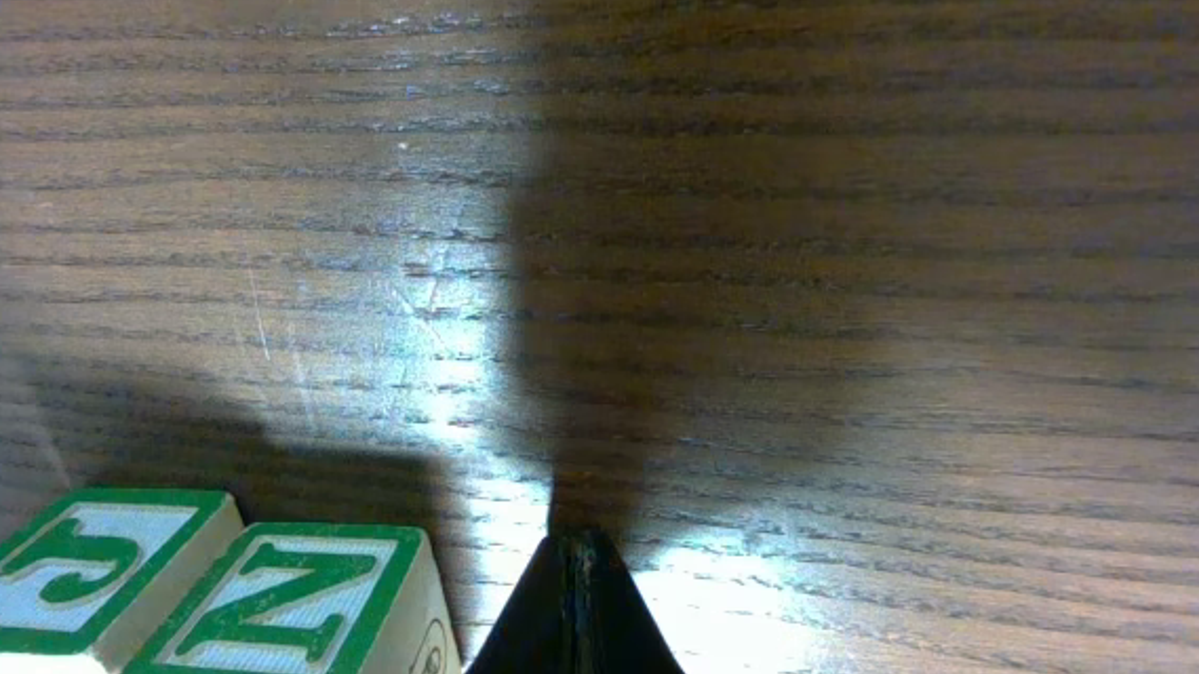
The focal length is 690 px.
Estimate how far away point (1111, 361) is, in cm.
7.1
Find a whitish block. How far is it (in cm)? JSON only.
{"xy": [306, 639], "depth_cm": 8.0}
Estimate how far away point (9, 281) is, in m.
0.089
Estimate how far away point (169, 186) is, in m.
0.080
